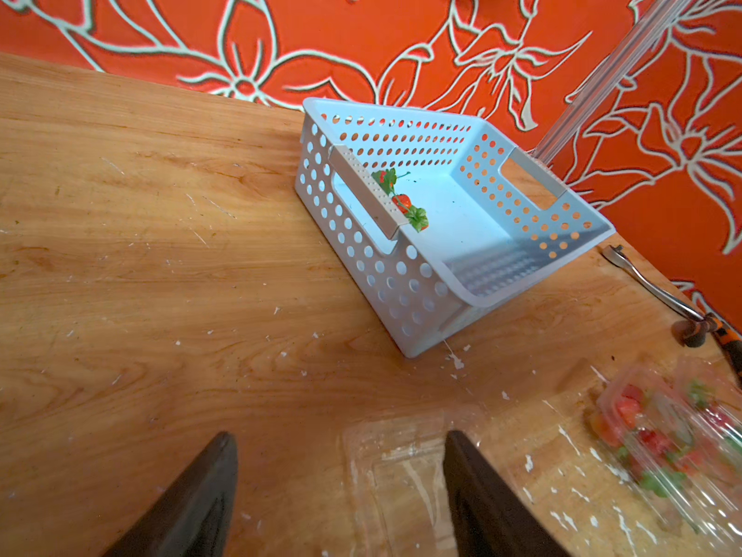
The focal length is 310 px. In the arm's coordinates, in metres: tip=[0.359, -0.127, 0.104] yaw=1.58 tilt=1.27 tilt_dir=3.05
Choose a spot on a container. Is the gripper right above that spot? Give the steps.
Container: at (435, 277)
Spot straight below the gripper: (281, 506)
Offset right in the picture ≈ 0.062 m
Offset up in the picture ≈ 0.094 m
Picture right, in the arm's axes = (cos(yaw), sin(yaw)) = (cos(1.58), sin(1.58)) = (-0.009, 1.000)
Picture up, in the arm's axes = (-sin(yaw), cos(yaw)) = (-1.000, -0.009)
Move = offset right * picture right + offset up * picture up = 0.062 * (-0.009, 1.000) + 0.094 * (-1.000, -0.009) = (-0.095, 0.061) m
Goal = tip + move = (0.359, -0.127) + (-0.095, 0.061) = (0.264, -0.066) m
Length of the move = sqrt((-0.095)^2 + 0.061^2) = 0.113 m
Lined up (within 0.02 m)? 0.113 >= 0.02, so no
